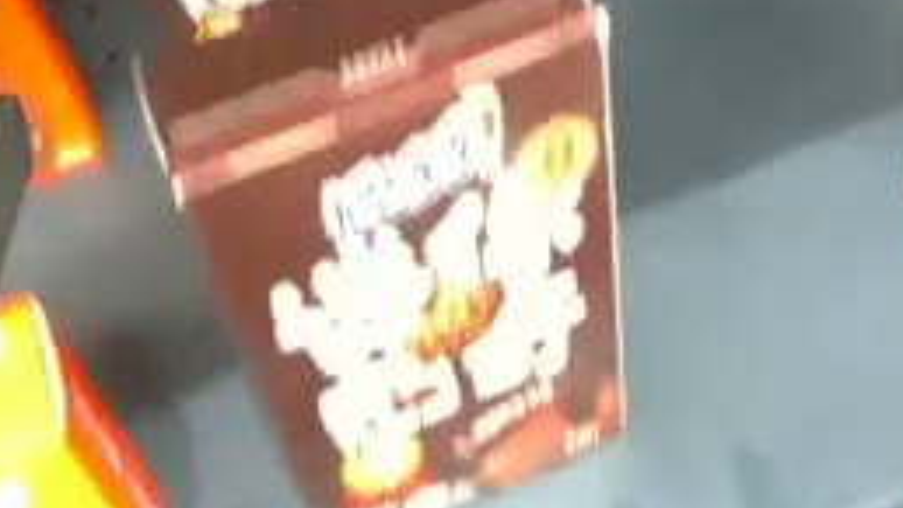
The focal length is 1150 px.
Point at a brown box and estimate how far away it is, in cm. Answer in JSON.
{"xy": [386, 138], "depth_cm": 21.5}
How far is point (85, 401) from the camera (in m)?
0.269
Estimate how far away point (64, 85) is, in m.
0.425
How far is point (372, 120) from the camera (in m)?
0.212
